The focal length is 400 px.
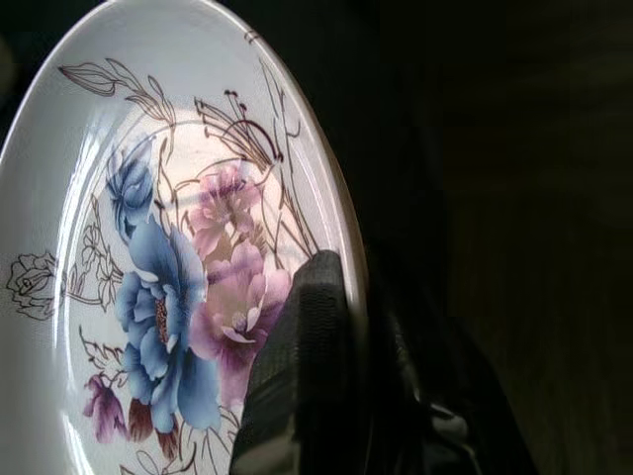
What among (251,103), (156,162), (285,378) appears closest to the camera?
(285,378)

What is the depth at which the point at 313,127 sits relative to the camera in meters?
0.084

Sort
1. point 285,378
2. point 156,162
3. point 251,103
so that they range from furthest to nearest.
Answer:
1. point 156,162
2. point 251,103
3. point 285,378

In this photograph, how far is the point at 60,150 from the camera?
0.175 metres

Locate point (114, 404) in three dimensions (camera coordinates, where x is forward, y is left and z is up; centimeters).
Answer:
(16.0, 8.1, -6.9)

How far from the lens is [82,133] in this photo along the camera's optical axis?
17.0 cm

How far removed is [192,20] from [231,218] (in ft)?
0.190

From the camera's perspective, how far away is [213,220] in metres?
0.134

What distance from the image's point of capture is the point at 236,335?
12.6cm

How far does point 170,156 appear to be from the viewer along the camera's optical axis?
5.85 inches

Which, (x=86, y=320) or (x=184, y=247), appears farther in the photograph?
(x=86, y=320)

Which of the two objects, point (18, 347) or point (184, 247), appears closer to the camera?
point (184, 247)

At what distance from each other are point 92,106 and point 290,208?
107 mm

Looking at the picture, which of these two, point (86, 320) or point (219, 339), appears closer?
point (219, 339)

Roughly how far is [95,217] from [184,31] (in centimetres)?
9.8

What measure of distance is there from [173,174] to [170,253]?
2.9 centimetres

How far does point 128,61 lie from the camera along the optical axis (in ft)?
0.472

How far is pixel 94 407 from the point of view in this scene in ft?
0.542

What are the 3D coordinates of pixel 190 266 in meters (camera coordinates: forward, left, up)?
(0.139, 0.044, -0.012)

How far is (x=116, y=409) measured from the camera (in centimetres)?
15.9

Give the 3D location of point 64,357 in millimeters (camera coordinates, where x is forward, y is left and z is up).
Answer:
(180, 113, -56)

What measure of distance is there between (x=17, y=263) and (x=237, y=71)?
0.495 ft

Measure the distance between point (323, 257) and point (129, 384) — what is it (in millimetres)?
120
